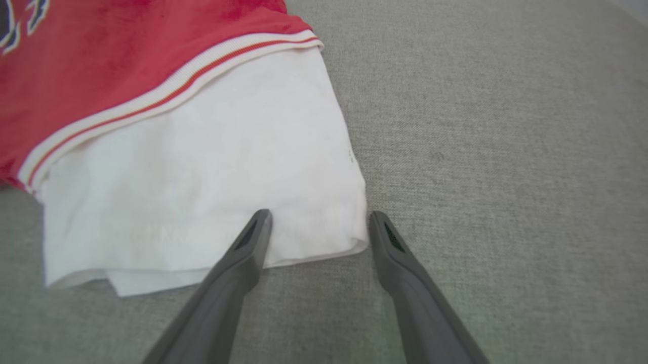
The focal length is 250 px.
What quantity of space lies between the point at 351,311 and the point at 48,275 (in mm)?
105

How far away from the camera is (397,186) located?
0.107 metres

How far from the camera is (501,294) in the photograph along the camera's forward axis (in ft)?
0.291

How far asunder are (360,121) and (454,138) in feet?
0.151

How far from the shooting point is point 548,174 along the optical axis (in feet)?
0.364

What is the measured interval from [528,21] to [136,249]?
0.955ft

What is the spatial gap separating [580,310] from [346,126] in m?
0.114

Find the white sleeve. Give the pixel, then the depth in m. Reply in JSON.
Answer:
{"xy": [202, 177], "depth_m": 0.101}

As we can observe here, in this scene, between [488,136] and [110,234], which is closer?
[110,234]

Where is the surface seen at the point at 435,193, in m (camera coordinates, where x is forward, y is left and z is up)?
(0.106, -0.049, -0.005)

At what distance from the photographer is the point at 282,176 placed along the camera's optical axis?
0.101 metres

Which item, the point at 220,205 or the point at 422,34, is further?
the point at 422,34

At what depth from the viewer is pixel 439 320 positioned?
61mm

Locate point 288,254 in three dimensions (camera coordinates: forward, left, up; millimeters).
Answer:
(93, 12, -27)

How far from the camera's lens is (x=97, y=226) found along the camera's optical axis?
0.086 meters

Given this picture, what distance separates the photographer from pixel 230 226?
0.310 ft

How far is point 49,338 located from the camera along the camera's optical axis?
84mm

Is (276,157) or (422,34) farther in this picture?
(422,34)
